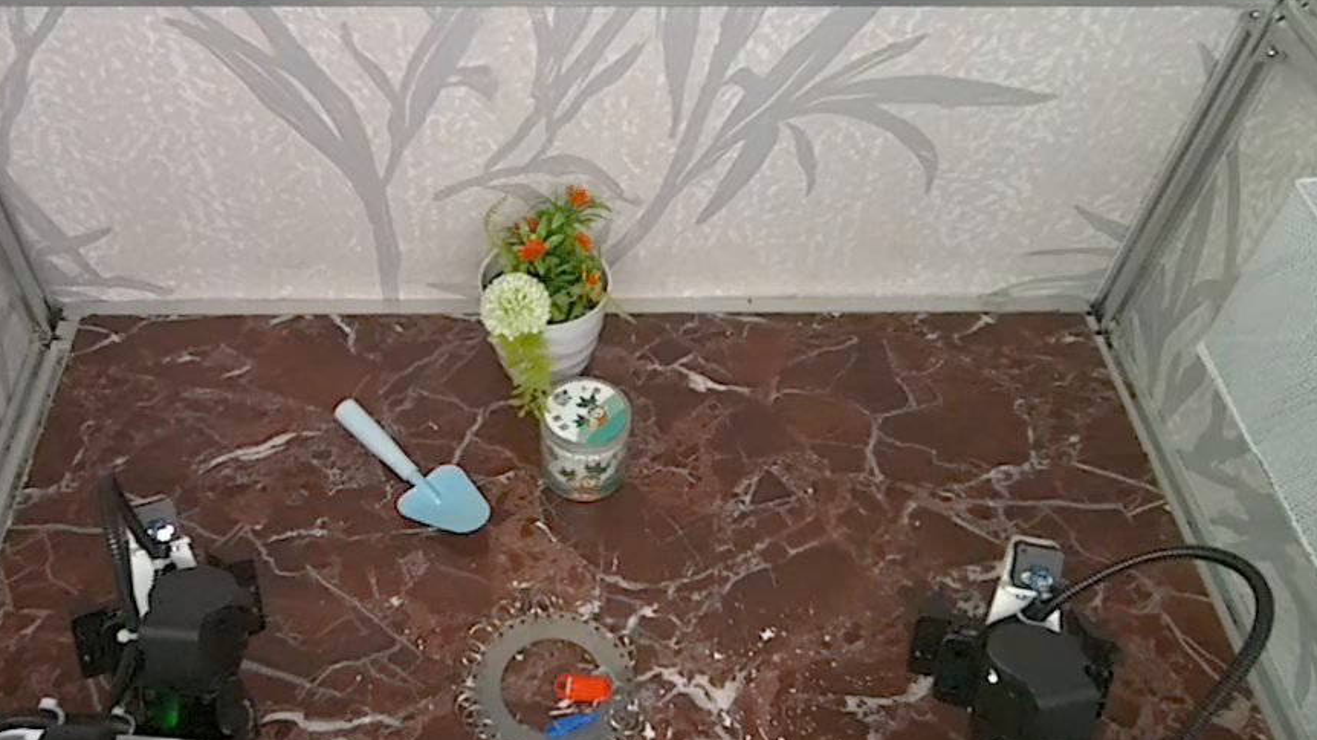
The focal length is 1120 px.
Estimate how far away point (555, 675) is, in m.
0.961
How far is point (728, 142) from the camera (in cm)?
113.9
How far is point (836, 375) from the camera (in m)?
1.187
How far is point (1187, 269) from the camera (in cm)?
116.4
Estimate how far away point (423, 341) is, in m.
1.218
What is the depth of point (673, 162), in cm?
115.8
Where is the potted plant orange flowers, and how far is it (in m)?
(546, 282), 1.060 m
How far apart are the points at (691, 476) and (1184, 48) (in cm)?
60.8
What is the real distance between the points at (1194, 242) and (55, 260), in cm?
120.5
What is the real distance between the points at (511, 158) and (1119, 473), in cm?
67.7
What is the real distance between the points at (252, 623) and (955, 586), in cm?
62.0
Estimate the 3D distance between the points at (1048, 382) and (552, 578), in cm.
58.1
